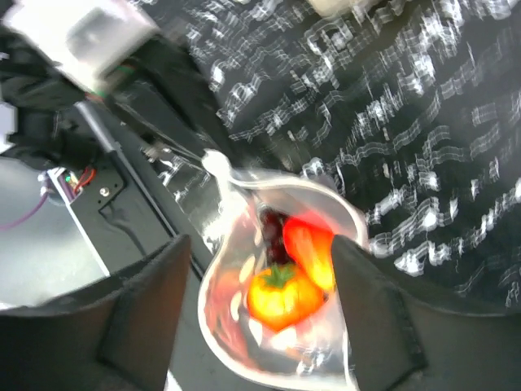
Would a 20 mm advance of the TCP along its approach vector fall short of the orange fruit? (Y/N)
Y
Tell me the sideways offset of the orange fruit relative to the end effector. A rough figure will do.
It comes to 20 mm to the right.
